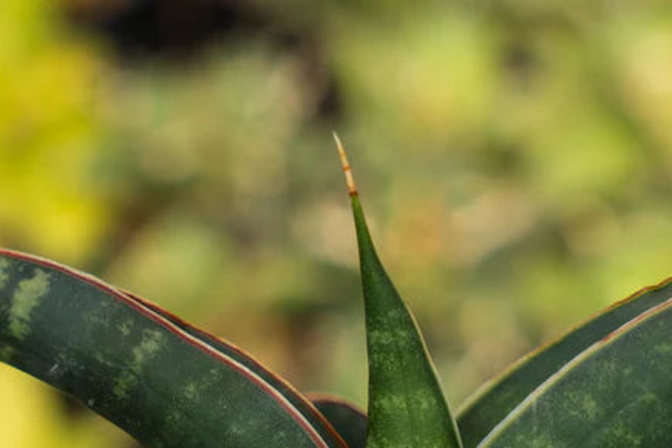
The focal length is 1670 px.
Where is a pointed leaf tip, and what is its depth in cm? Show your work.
Location: (346, 167)
Edge pixels: (334, 130), (354, 196)
Size in pixels = √((354 − 334)² + (196 − 130)²) = 69 px
True size ≈ 1.3 cm
Depth = focal length × true size ÷ size in pixels = 1670 × 1.3 ÷ 69 = 31.5 cm
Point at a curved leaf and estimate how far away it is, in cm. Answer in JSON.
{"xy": [397, 403], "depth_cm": 32.0}
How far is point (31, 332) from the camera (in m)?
0.31
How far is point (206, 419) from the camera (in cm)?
30.9
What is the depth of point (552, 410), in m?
0.31
